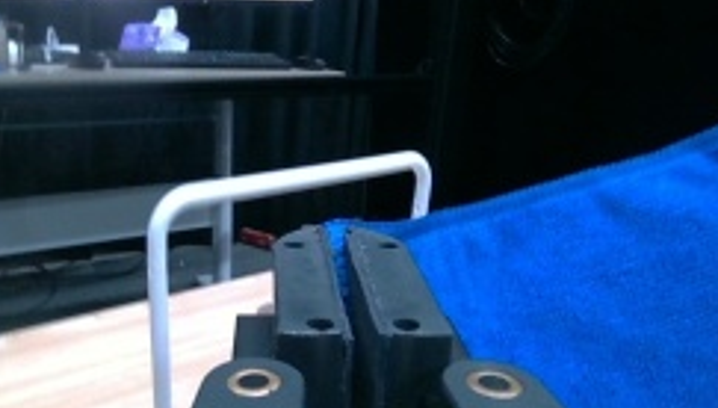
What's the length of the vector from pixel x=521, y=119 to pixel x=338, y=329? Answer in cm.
161.6 cm
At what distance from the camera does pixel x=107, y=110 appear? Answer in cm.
202.9 cm
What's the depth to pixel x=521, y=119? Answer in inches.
64.3 in
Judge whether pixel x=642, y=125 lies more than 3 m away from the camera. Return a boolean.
False
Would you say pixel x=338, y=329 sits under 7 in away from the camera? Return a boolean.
True
